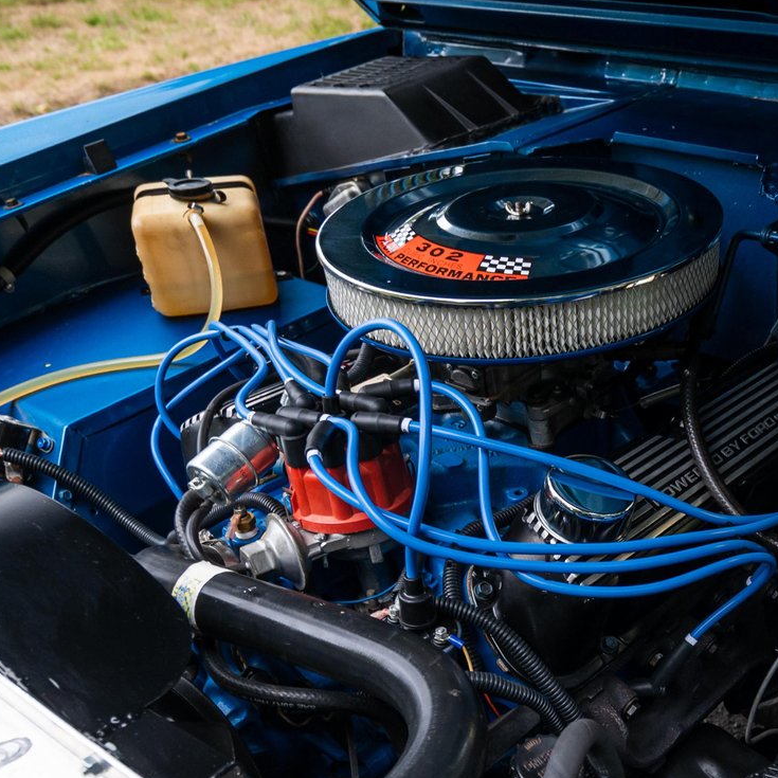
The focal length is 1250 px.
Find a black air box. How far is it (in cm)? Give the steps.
Location: (395, 109)
Endpoints: (279, 131), (514, 87)
Span in pixels = √((514 − 279)² + (131 − 87)²) = 239 px
Physical span ≈ 29.7 cm
Distance from the camera = focal length × physical span / span in pixels = 1250 × 29.7 / 239 = 155.3 cm
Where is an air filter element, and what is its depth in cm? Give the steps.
Location: (523, 257)
Endpoints: (324, 266), (713, 246)
Span in pixels = √((713 − 324)² + (266 − 246)²) = 390 px
Physical span ≈ 33.6 cm
Distance from the camera = focal length × physical span / span in pixels = 1250 × 33.6 / 390 = 107.7 cm
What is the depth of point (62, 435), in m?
1.28
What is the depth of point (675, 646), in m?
1.10
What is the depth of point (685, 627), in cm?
113.1
